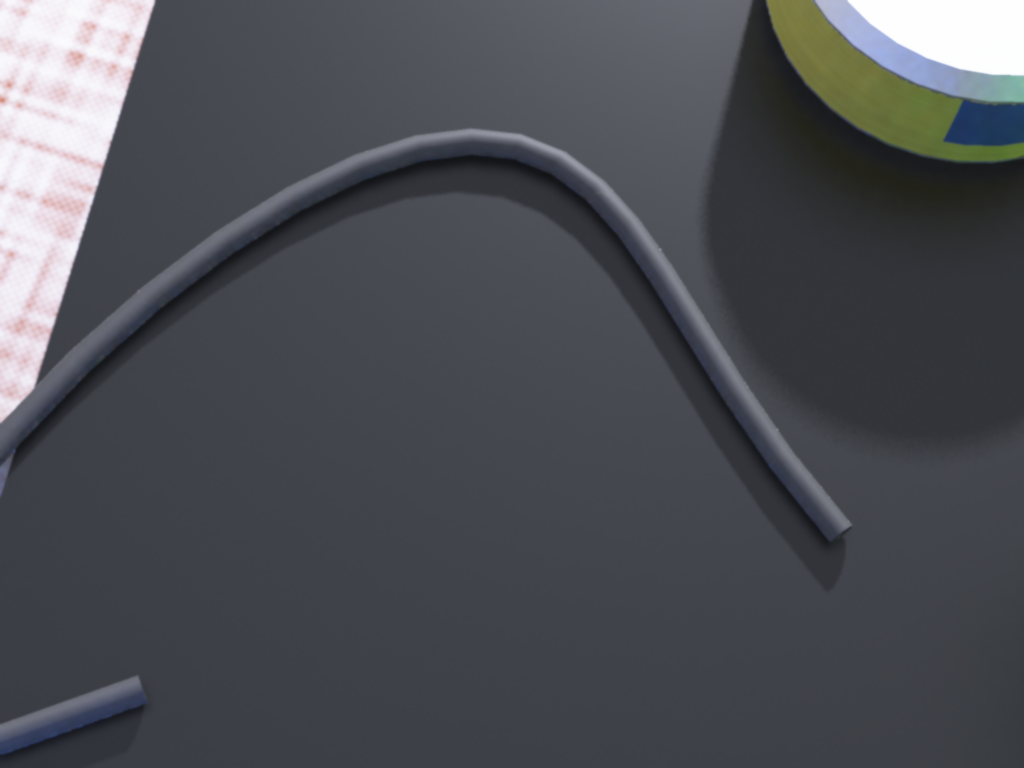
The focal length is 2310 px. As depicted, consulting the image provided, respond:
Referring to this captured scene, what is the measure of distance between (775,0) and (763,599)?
0.424 ft

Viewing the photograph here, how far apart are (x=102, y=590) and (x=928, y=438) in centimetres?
16.8

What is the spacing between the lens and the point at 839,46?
1.544 feet

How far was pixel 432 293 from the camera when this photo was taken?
475 millimetres

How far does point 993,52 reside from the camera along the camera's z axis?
46.2 centimetres

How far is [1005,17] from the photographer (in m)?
0.465

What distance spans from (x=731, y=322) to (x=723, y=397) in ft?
0.059

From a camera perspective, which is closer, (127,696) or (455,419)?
(127,696)

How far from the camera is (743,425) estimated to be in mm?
465

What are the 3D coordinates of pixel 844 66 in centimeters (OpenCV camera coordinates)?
(6.8, -6.5, 47.4)

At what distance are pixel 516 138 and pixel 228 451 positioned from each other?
0.293 ft

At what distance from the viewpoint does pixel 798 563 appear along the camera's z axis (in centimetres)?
45.8

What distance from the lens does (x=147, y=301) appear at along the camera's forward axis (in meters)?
0.465

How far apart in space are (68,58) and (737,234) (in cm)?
14.7

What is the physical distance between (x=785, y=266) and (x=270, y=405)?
0.111 m

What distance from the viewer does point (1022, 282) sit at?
1.585 feet

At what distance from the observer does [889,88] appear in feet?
1.541

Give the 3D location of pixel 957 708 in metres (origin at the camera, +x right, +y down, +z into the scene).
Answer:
(0.086, 0.063, 0.449)

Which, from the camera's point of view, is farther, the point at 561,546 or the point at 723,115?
the point at 723,115

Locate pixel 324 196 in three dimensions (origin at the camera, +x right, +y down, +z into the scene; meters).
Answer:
(-0.039, -0.039, 0.478)
